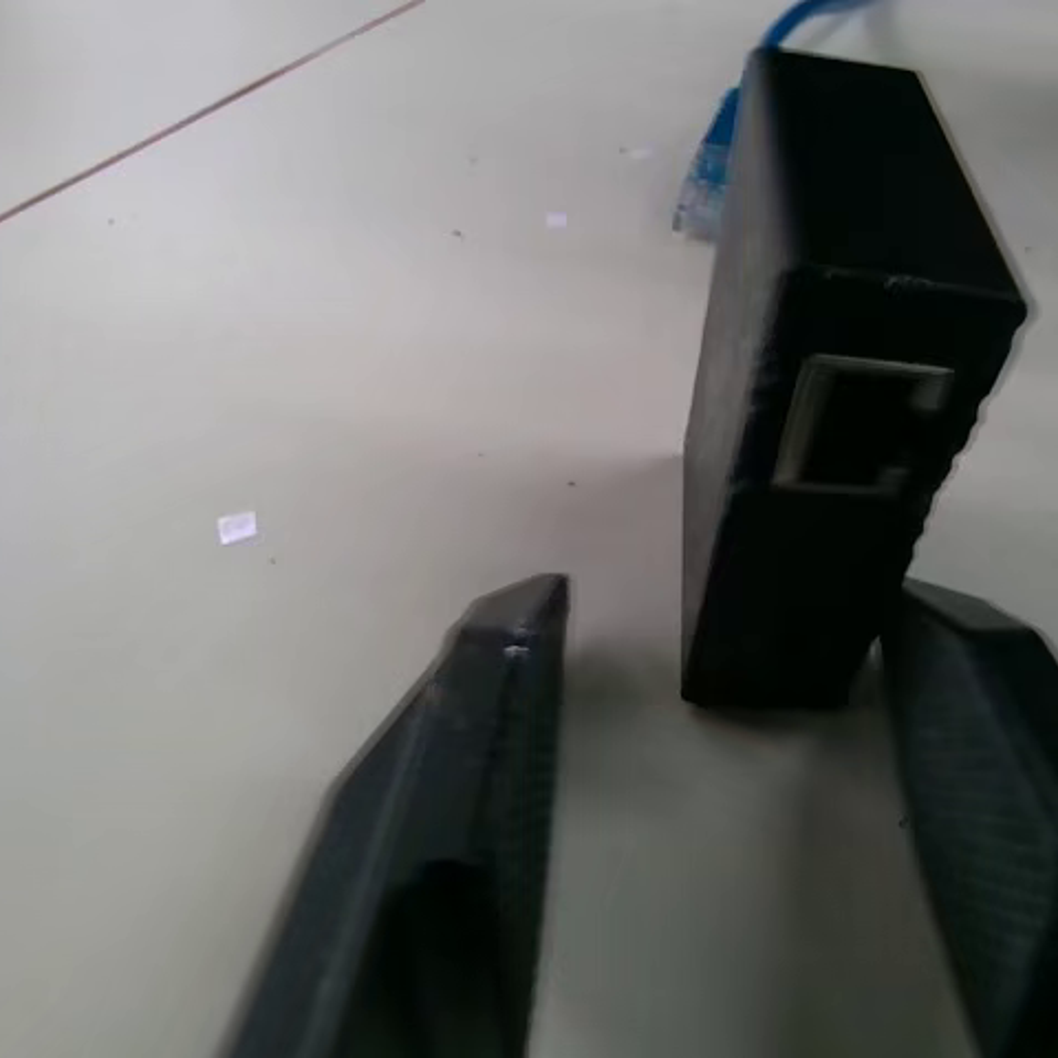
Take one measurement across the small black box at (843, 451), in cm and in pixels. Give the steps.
Physical size ~ 7.2 cm
Edges: (803, 707), (904, 71)
Size in pixels = sqrt((904 - 803)**2 + (707 - 71)**2) = 644 px
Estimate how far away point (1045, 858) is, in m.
0.06
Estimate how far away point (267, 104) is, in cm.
20.8
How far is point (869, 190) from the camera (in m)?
0.08
